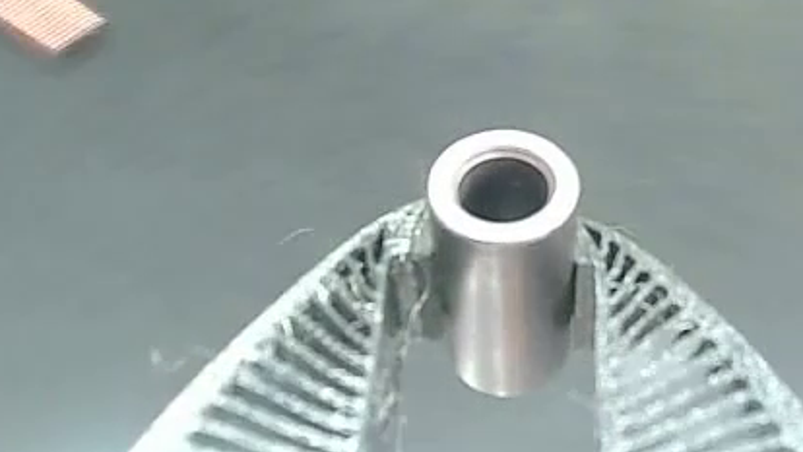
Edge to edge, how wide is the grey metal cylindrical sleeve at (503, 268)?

1.9 cm.

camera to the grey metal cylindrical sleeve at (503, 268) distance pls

11.0 cm.

